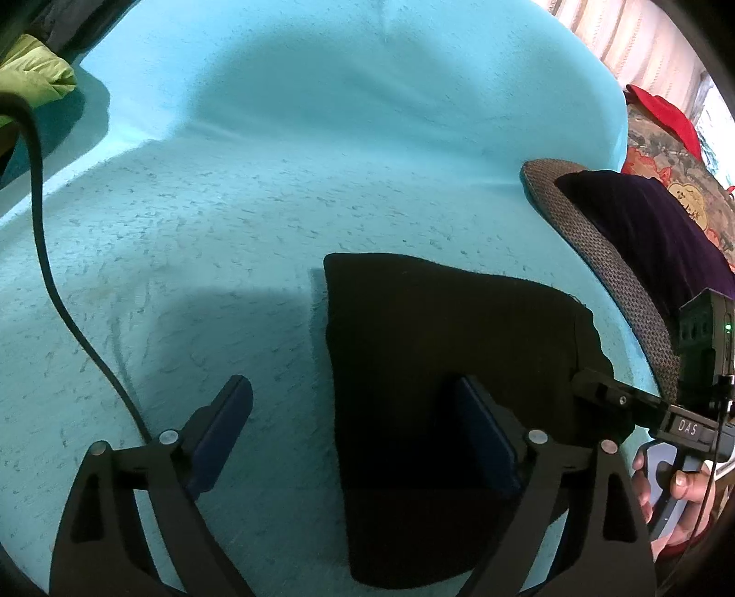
how far apart the turquoise blanket at (230, 230) and pixel (461, 76)
Answer in a sentence.
The Euclidean distance from the turquoise blanket at (230, 230) to pixel (461, 76) measures 46.4 centimetres.
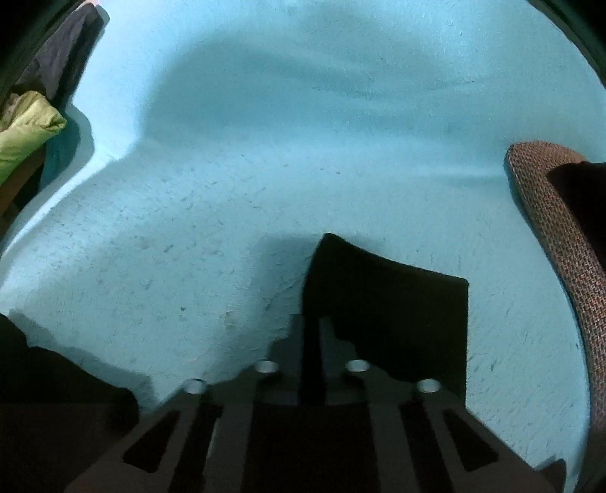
how far apart pixel (337, 82) and the pants at (390, 303)
Answer in a sentence.
The Euclidean distance from pixel (337, 82) to the pants at (390, 303) measures 30.3 centimetres.
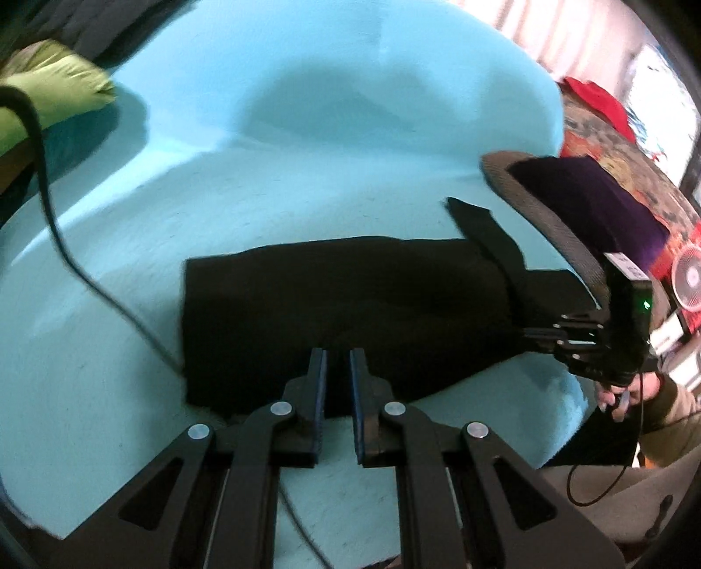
how far apart pixel (142, 405) and the black pants at (351, 302)
Answer in a sentence.
The Euclidean distance from pixel (142, 405) to the black pants at (351, 302) measures 16.6 centimetres.
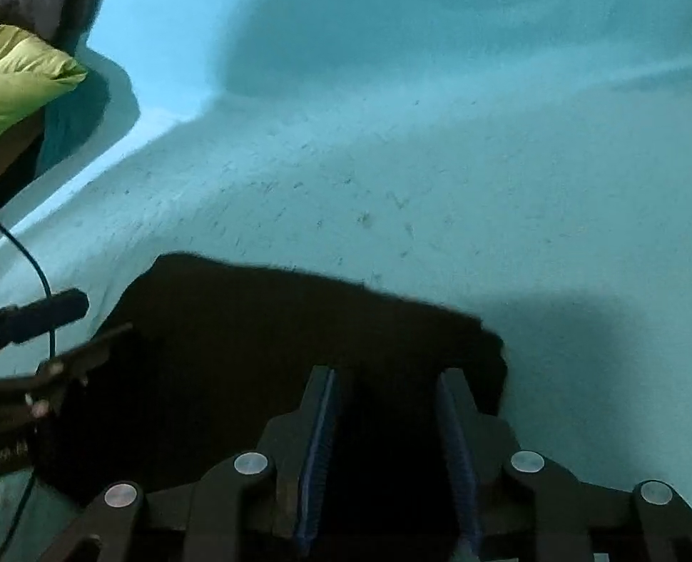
how far apart pixel (247, 88) and pixel (536, 292)
Answer in a sentence.
The Euclidean distance from pixel (247, 88) to pixel (536, 292) measures 48.9 centimetres.
